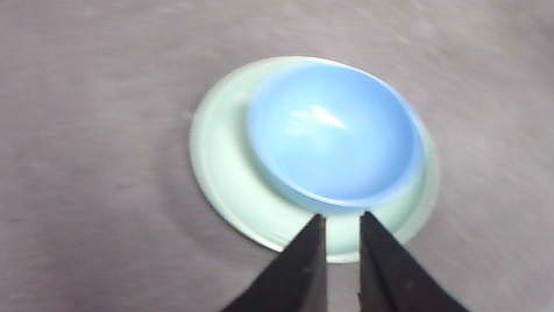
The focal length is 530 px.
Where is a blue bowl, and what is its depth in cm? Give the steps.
Position in the image: (333, 136)
Edges: (258, 160), (410, 109)
Size in the image = sqrt((410 - 258)**2 + (160 - 109)**2) = 160 px
True size ~ 13.6 cm
Distance = focal length * true size / size in the image = 530 * 13.6 / 160 = 45.0 cm
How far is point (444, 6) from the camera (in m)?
0.642
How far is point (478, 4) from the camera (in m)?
0.662
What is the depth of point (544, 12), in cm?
68.0
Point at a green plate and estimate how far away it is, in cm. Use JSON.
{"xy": [233, 185], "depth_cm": 41.3}
